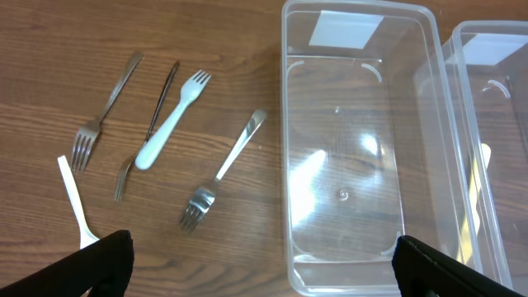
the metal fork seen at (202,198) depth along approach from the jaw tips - 20.4 cm.
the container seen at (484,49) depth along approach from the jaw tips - 31.8 cm.
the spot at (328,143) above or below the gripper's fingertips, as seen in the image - Above.
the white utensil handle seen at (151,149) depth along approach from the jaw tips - 23.7 cm.
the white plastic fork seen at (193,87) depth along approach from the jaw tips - 29.8 cm.
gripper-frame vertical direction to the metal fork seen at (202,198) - Down.
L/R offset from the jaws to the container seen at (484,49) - 30.2 cm right.
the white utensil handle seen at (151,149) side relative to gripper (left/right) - Left.
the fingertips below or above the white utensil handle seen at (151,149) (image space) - Below.
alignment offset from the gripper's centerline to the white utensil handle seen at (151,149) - 14.6 cm left / 8.0 cm down.
